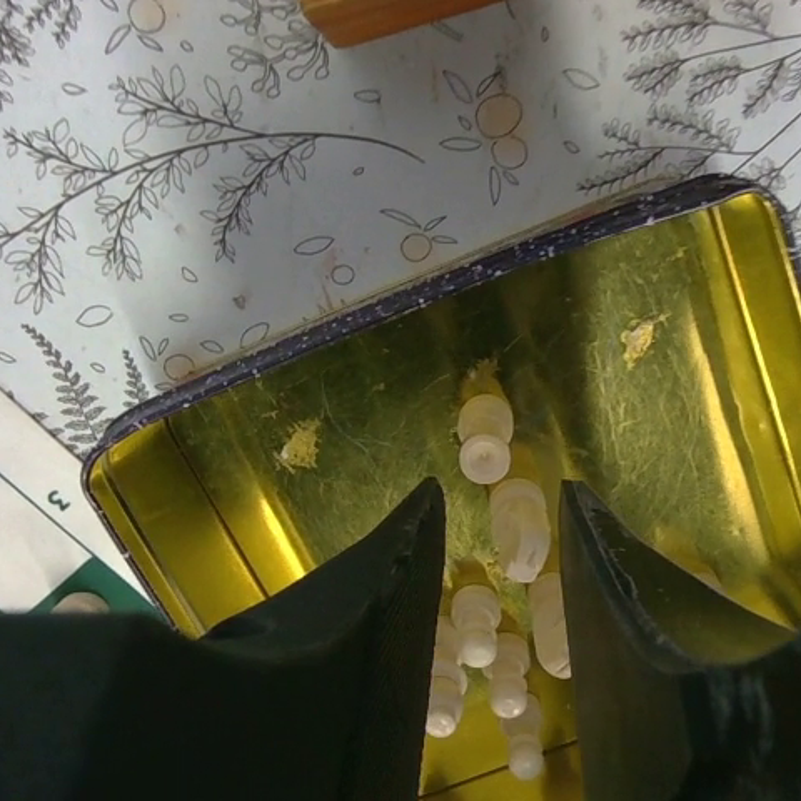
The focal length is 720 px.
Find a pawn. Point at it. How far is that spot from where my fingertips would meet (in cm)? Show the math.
Where the fingertips would meet: at (503, 497), depth ≈ 14.9 cm
Pawn: at (508, 668), depth ≈ 22.2 cm
Forward = object depth − fingertip depth = 22.2 − 14.9 = 7.3 cm
Right of the fingertips ≈ 0.1 cm
Down from the fingertips ≈ 6.2 cm
Total distance = √(forward² + right² + down²) = √(7.3² + 0.1² + 6.2²) = 9.6 cm
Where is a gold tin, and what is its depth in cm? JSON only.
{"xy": [631, 321], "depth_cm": 21.0}
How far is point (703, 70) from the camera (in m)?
0.195
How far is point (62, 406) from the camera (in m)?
0.212
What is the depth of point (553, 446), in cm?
22.0
